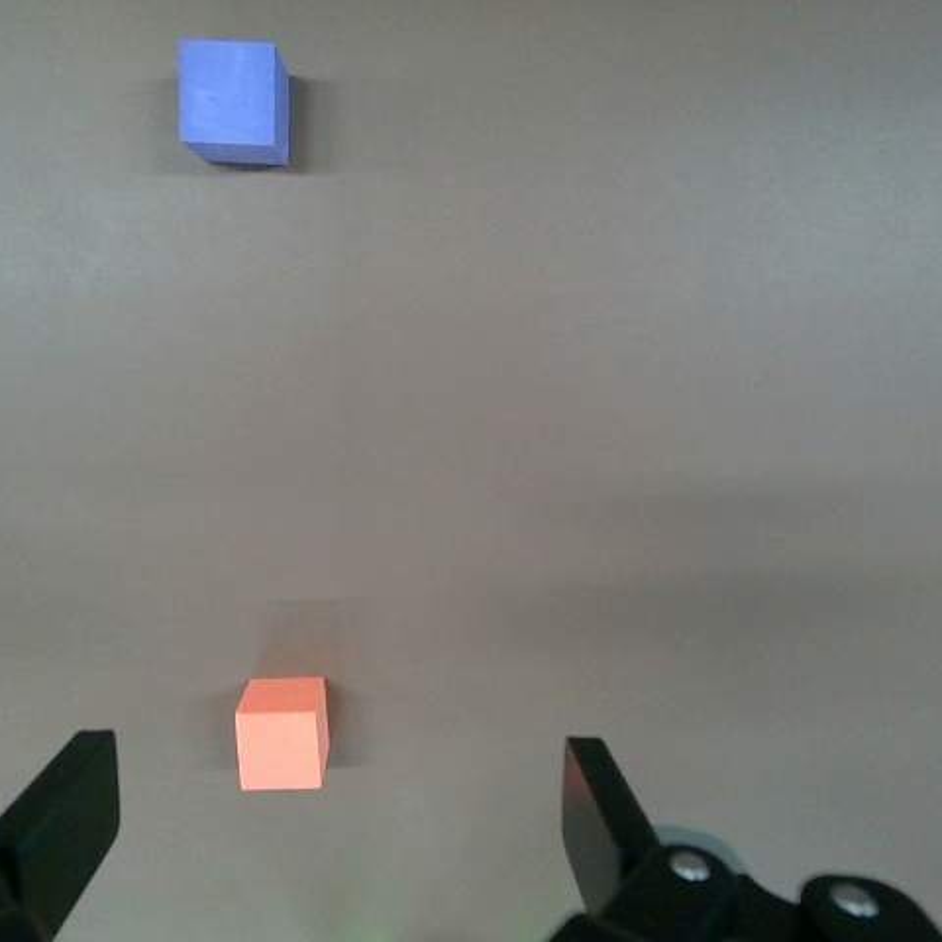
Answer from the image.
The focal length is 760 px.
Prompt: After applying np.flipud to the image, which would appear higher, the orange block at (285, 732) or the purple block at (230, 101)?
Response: The orange block

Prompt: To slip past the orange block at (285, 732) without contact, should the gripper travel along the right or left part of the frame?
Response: Right

